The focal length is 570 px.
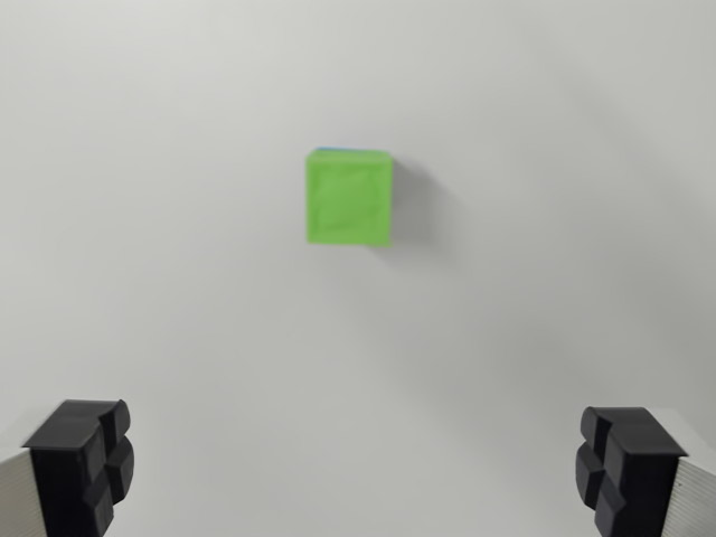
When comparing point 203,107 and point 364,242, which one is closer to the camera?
point 364,242

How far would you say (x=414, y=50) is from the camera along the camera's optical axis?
16.77 inches

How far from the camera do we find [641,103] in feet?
1.436

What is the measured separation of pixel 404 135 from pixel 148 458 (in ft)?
1.194

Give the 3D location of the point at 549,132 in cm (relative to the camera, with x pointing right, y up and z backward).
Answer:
(14.3, 10.7, -44.3)

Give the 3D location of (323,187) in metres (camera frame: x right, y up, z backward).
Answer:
(-0.027, 0.052, -0.352)

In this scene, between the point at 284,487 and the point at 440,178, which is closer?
the point at 440,178

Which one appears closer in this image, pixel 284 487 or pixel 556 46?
pixel 556 46

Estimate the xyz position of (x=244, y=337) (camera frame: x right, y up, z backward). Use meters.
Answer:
(-0.105, -0.057, -0.486)

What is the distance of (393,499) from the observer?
1.746ft

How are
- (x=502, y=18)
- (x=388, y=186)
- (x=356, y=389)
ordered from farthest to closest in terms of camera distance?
(x=356, y=389), (x=502, y=18), (x=388, y=186)

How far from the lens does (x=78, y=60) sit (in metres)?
0.423

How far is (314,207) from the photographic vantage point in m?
0.356

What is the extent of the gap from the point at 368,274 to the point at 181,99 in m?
0.199

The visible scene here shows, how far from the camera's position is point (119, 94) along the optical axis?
431 mm

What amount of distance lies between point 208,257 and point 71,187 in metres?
0.118

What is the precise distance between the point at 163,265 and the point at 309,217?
0.173 meters

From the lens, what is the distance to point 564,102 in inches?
17.20

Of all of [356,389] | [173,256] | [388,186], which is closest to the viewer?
[388,186]

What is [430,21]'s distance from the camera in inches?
16.55

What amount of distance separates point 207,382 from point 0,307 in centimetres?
18.0

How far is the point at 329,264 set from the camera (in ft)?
1.542

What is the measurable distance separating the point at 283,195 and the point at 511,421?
0.931 ft
